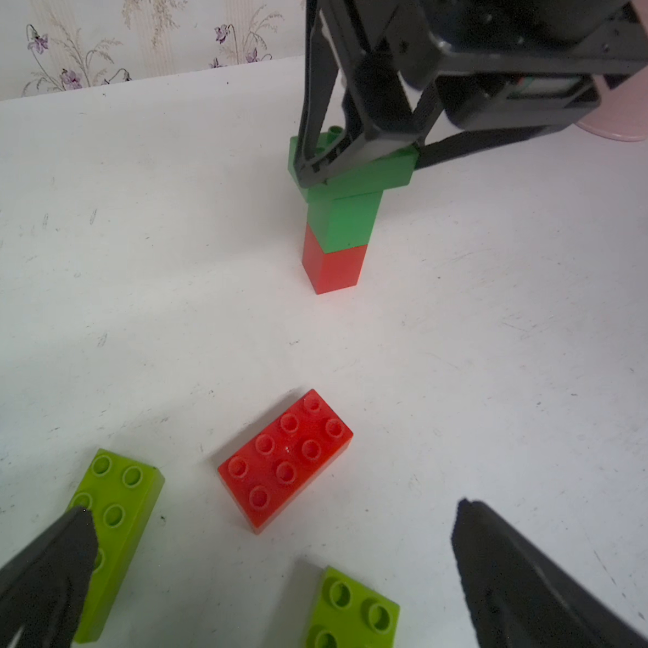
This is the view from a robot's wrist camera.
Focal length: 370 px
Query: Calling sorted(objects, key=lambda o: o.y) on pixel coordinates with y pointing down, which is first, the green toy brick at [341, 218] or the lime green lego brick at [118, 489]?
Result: the green toy brick
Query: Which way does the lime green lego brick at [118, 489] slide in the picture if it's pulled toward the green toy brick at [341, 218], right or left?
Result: right
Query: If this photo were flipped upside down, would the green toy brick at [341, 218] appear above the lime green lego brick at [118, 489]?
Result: no
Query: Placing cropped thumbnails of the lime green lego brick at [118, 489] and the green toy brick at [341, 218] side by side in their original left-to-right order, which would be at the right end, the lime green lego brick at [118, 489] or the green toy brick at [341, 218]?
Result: the green toy brick
